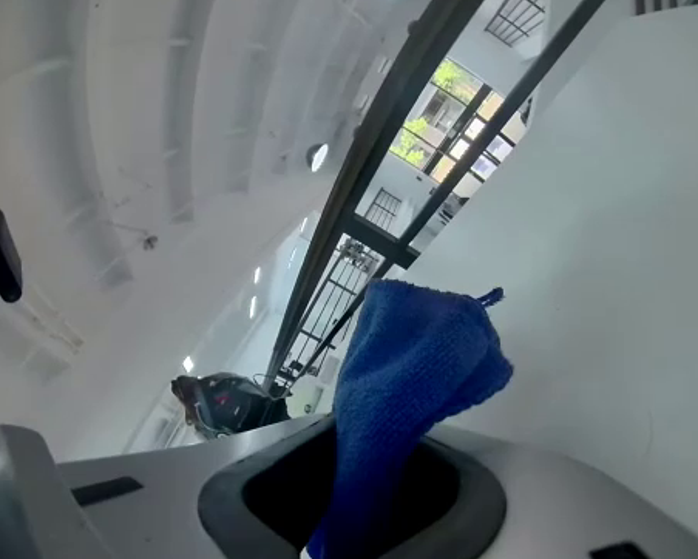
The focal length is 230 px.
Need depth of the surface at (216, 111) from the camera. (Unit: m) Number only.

3.21

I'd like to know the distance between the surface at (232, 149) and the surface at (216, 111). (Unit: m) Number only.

0.85

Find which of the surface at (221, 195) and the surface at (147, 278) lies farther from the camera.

surface at (221, 195)

